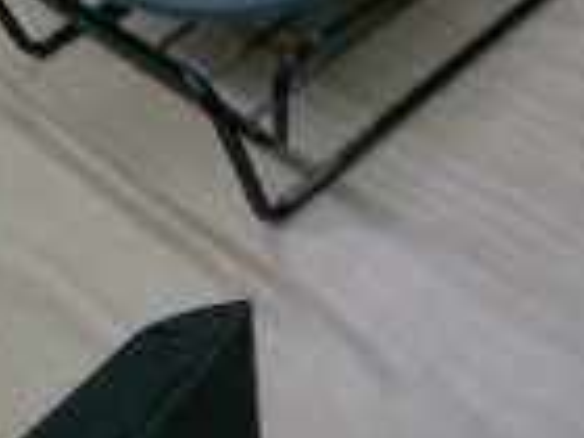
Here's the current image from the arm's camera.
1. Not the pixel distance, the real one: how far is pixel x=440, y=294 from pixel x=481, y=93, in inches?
Looks like 2.5 in.
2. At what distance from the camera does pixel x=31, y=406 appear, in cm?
21.0 cm or so.
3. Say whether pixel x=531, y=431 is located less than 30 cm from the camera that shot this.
yep
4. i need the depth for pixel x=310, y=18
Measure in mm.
Somewhere near 271 mm.
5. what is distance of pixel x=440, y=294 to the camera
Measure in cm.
Roughly 20.0 cm.
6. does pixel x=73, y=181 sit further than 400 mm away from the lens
nope
